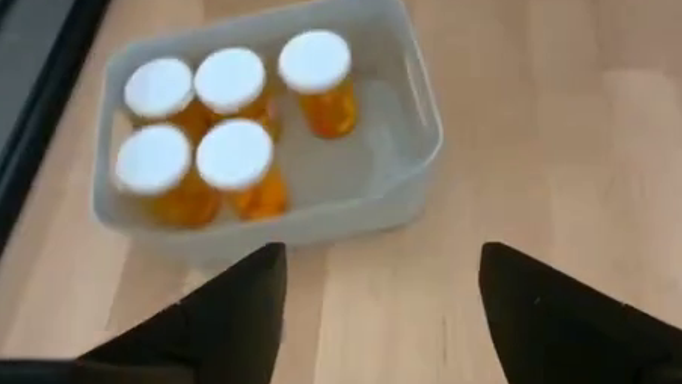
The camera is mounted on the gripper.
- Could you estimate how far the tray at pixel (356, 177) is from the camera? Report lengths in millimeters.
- 333 mm.
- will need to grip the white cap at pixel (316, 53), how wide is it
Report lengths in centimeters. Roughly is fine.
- 5 cm.
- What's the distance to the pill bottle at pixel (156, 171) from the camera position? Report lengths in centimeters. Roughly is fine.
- 28 cm.
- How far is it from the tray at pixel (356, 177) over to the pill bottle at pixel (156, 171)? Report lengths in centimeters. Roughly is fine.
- 13 cm.
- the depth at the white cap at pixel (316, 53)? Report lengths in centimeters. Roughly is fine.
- 30 cm.
